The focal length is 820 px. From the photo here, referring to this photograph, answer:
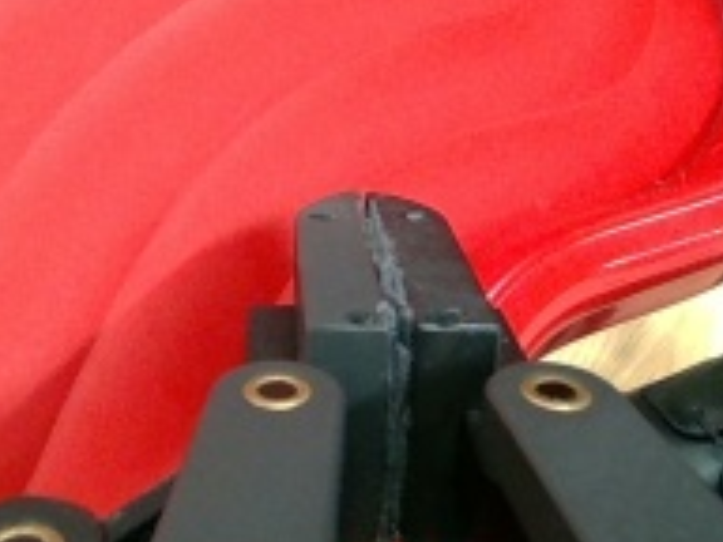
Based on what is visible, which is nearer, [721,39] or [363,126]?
[363,126]

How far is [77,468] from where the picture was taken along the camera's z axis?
0.092m

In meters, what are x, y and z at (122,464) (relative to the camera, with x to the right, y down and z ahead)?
(-0.029, 0.023, 0.096)

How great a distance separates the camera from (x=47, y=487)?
0.090m

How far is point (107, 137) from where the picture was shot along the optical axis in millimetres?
100

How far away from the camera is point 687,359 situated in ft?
1.734

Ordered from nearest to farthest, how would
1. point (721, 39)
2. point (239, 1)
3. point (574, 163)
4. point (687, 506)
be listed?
point (687, 506), point (239, 1), point (574, 163), point (721, 39)

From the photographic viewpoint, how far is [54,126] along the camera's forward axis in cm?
9.6

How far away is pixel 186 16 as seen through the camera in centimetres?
10.9

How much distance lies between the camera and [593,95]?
155 mm

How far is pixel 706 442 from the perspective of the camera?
1.330ft

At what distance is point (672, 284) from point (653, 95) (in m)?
0.045

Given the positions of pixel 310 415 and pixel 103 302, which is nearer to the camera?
pixel 310 415

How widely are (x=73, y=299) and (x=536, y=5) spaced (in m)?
0.101

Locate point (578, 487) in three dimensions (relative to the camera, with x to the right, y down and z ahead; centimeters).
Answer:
(1.6, 1.6, 6.3)

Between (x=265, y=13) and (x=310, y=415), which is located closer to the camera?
(x=310, y=415)

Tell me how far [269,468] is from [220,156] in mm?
57

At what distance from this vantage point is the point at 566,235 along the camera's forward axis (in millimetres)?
128

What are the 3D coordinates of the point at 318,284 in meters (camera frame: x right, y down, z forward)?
(-0.005, 0.001, 0.084)

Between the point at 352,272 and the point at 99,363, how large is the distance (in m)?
0.033

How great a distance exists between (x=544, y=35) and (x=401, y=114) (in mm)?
39

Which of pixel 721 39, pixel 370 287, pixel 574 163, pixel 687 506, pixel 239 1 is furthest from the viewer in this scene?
pixel 721 39

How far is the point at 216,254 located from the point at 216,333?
0.41 inches
